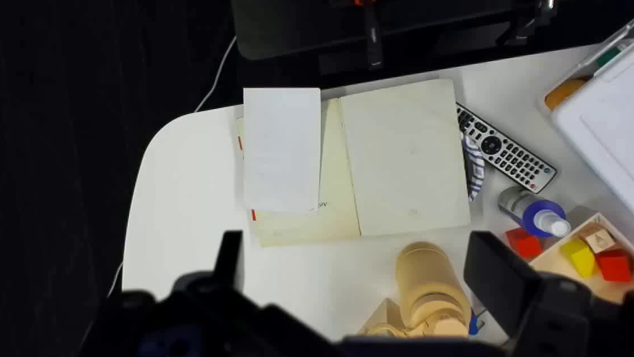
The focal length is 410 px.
1. Which direction on screen, down or up, brings the remote at (505, 147) to the yellow bottle at (425, 277)?
down
2. With the gripper fingers opening to 80 mm, is the remote at (505, 147) narrow enough to fit between them? (yes/no)
Yes.
3. To get the spray bottle at (533, 209) over to the open book at (409, 157), would it have to go right or left in the image?
left
4. If the robot picked up the remote at (505, 147), which horizontal direction would it need to carry it to reach the open book at (409, 157)?
left
5. To get the remote at (505, 147) onto the spray bottle at (533, 209), is the required image direction down or up?
down
6. which way does the yellow bottle at (425, 277) need to move to get to the spray bottle at (533, 209)? left or right?
right
7. Which direction on screen, down or up, brings the yellow bottle at (425, 277) to the open book at (409, 157)?
up
